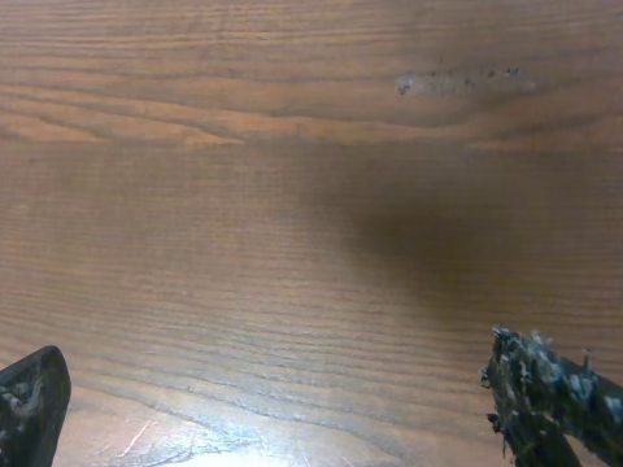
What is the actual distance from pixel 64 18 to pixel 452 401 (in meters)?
0.389

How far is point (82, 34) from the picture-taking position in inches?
12.30

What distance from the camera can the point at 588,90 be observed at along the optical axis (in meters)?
0.264

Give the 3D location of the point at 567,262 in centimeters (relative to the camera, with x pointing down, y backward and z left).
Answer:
(1.6, -24.0, -13.6)

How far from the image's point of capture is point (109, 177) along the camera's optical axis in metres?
0.279

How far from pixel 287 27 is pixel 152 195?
151 mm

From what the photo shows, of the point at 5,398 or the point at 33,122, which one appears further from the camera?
the point at 33,122

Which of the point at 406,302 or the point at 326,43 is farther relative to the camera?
the point at 326,43

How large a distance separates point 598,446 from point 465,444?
0.173 metres

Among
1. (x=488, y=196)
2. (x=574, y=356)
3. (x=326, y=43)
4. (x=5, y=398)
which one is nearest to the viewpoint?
(x=5, y=398)

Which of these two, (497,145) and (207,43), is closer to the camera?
(497,145)

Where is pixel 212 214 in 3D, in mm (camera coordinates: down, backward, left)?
(-12, -266, 64)

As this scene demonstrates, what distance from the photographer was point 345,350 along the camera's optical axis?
0.781 feet

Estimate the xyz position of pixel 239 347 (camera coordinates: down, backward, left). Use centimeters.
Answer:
(6.6, -24.3, 4.3)

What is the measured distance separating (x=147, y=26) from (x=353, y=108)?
174 millimetres

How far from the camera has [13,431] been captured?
0.072 metres

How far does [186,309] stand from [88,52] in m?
0.217

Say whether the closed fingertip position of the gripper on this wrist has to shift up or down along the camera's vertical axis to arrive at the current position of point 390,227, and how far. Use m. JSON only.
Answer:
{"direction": "up", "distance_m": 0.038}

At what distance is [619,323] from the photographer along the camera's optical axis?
0.231 meters

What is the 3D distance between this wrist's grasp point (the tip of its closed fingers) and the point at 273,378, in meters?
0.151

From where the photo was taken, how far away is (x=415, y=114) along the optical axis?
0.886 ft

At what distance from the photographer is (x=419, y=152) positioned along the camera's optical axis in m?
0.264

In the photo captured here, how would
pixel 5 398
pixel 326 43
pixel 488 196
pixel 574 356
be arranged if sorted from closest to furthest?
pixel 5 398 → pixel 574 356 → pixel 488 196 → pixel 326 43

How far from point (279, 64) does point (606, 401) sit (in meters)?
0.269

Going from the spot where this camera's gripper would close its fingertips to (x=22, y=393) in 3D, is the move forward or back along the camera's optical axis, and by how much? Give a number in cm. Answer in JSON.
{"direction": "back", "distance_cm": 2.2}

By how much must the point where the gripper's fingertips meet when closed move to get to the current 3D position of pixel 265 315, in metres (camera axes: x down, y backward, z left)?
(0.014, -0.152, 0.017)

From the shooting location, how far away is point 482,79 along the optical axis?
272mm
